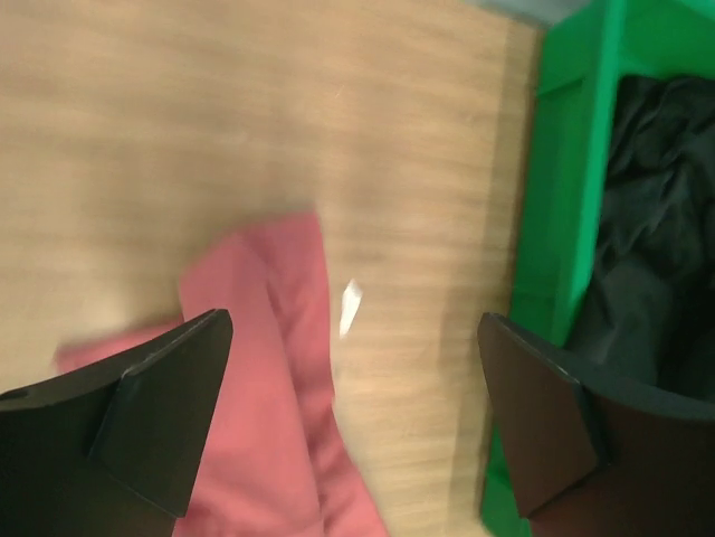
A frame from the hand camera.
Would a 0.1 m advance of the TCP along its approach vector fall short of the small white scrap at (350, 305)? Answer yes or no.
No.

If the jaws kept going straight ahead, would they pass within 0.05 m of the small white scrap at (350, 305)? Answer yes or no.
No.

